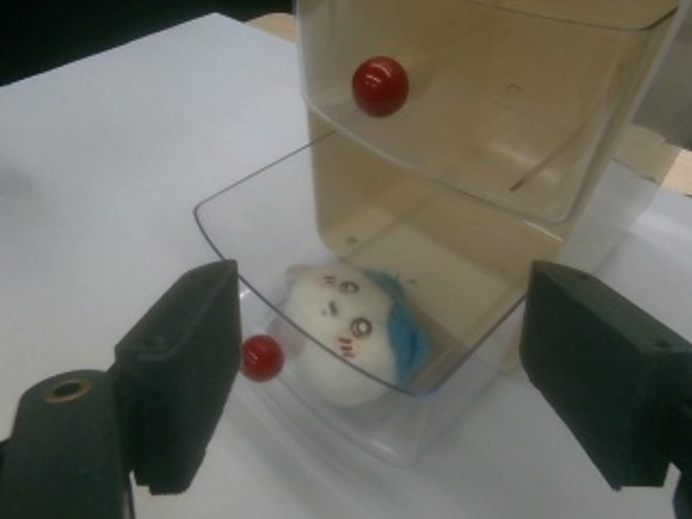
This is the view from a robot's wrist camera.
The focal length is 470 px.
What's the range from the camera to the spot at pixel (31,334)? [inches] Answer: It's 9.9 in away.
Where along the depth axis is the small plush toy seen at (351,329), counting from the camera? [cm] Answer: The depth is 18.1 cm.
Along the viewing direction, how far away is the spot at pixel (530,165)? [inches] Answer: It's 6.7 in away.
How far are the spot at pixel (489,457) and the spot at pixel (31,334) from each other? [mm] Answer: Estimated: 242 mm.
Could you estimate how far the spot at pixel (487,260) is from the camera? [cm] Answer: Estimated at 25.6 cm.
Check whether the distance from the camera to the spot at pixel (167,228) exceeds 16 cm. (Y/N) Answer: Y.
